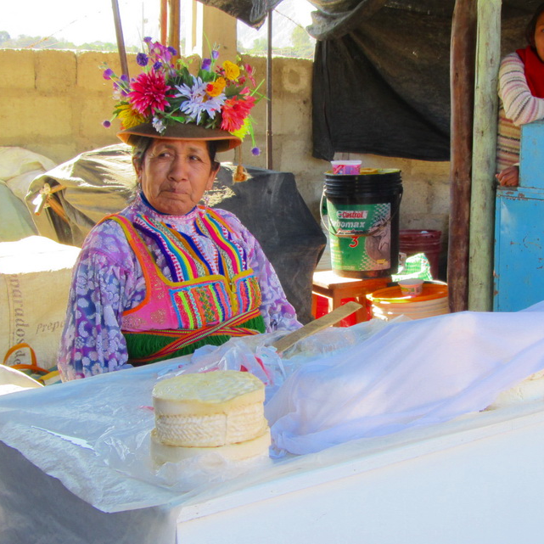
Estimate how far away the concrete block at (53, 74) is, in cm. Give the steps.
Edge pixels: (55, 50), (55, 93)
True size ~ 30.2 cm
Size in pixels = 93 - 50 = 43 px
Focal length ~ 820 px
Depth = focal length * true size / size in pixels = 820 * 30.2 / 43 = 575.9 cm
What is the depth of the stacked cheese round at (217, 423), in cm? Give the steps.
Edge pixels: (150, 434), (269, 434)
True size ~ 17.2 cm
Size in pixels = 269 - 150 = 119 px
Depth = focal length * true size / size in pixels = 820 * 17.2 / 119 = 118.5 cm
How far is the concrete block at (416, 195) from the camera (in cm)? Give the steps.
Edge pixels: (407, 174), (407, 215)
True size ~ 35.4 cm
Size in pixels = 215 - 174 = 41 px
Depth = focal length * true size / size in pixels = 820 * 35.4 / 41 = 708.0 cm
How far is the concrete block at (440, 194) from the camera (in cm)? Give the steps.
Edge pixels: (440, 180), (440, 215)
True size ~ 31.1 cm
Size in pixels = 215 - 180 = 35 px
Depth = focal length * true size / size in pixels = 820 * 31.1 / 35 = 728.6 cm
